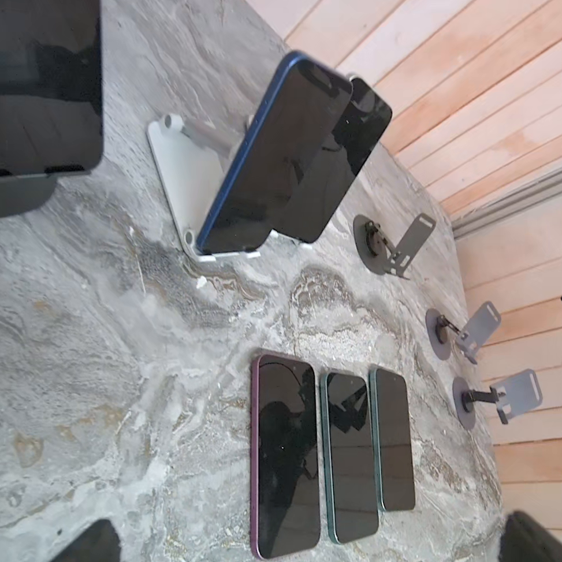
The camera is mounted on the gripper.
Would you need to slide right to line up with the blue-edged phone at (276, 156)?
No.
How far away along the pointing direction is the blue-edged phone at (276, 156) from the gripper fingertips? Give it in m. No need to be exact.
0.23 metres.
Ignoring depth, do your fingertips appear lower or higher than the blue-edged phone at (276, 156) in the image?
Lower.
